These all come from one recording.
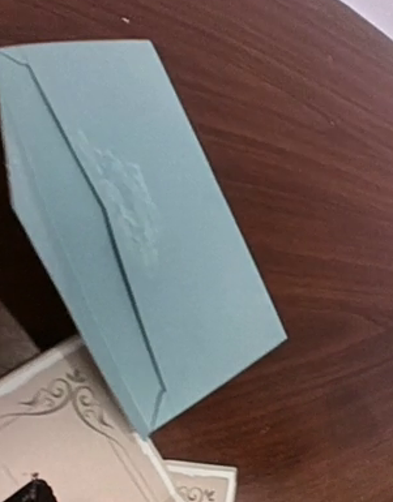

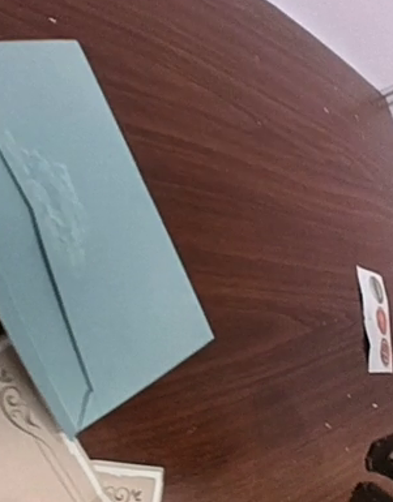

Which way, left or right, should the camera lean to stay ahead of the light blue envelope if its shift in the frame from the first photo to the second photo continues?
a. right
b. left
b

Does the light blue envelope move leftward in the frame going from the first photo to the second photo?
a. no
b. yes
b

